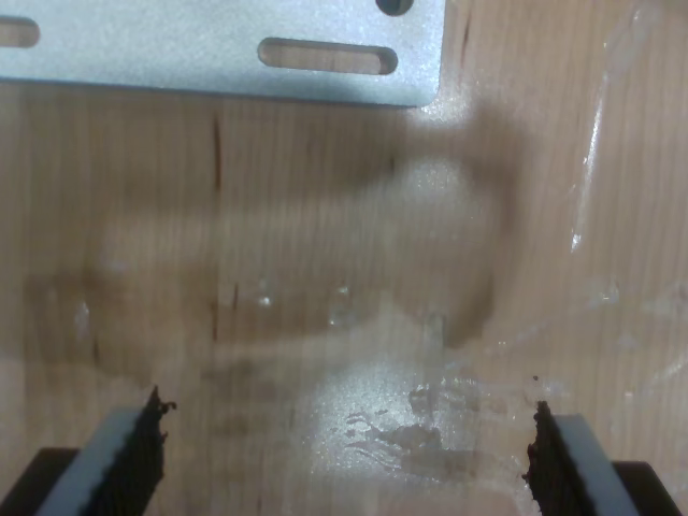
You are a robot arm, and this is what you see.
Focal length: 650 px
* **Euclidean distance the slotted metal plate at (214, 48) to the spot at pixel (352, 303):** 66mm.
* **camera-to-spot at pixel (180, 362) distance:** 157mm.
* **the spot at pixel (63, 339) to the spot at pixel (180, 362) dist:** 26mm.
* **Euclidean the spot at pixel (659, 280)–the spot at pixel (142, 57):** 141mm.
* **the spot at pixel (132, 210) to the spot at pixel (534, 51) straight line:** 102mm.
